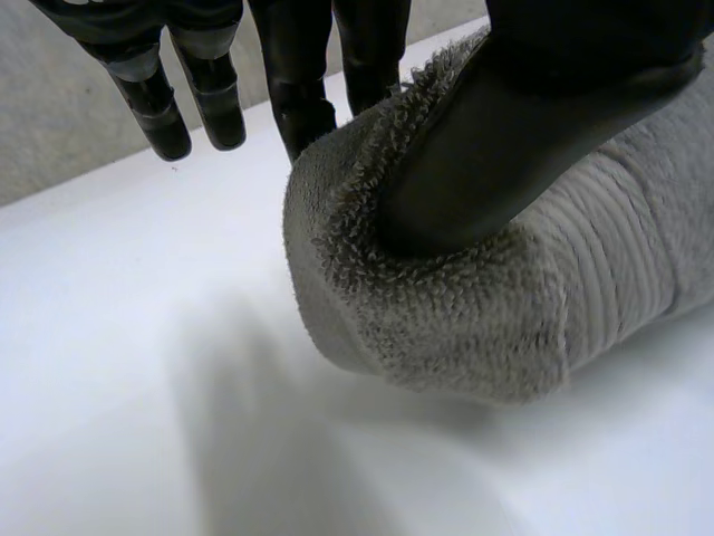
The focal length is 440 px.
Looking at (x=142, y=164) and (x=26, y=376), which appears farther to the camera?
(x=142, y=164)

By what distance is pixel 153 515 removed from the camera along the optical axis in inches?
6.82

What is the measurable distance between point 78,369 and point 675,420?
1.016ft

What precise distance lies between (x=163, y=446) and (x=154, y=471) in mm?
13

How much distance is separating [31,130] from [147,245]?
37.7 cm

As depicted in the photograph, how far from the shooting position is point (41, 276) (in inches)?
15.26

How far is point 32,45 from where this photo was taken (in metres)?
0.558

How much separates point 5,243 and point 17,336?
23.2 centimetres

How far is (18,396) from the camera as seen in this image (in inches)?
10.18

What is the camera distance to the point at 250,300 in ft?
0.904

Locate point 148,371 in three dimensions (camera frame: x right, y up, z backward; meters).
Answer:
(-0.118, -0.056, -0.246)

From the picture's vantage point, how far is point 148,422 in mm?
215

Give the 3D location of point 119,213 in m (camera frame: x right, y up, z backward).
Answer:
(-0.255, 0.062, -0.467)

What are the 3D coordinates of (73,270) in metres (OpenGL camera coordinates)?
(-0.249, 0.001, -0.379)

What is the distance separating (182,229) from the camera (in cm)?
39.0

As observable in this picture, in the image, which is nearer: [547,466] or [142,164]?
[547,466]

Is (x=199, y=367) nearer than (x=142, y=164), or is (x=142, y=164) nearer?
(x=199, y=367)

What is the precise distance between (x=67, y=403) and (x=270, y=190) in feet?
0.791

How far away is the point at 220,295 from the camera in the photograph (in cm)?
28.9

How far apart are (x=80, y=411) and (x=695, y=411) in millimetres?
290

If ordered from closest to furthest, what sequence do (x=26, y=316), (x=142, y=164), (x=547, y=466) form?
1. (x=547, y=466)
2. (x=26, y=316)
3. (x=142, y=164)

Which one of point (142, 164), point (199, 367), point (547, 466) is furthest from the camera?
point (142, 164)

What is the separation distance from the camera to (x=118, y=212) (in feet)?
1.547
